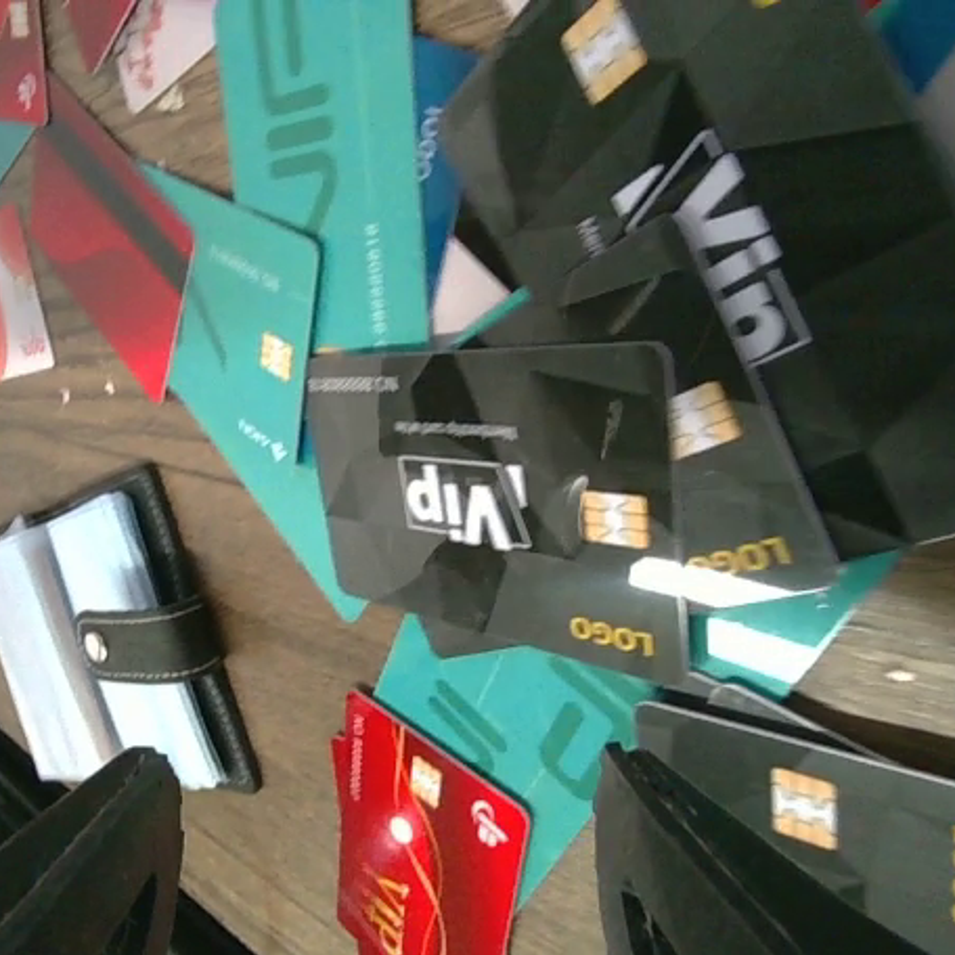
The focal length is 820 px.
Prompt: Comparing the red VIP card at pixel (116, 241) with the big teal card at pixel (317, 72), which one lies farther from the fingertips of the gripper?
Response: The red VIP card.

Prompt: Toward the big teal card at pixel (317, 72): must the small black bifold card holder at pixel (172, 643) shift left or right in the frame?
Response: Right.

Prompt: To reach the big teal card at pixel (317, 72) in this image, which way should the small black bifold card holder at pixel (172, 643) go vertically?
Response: Up.

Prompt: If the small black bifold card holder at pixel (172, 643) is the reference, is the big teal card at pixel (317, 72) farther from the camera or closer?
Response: Closer.

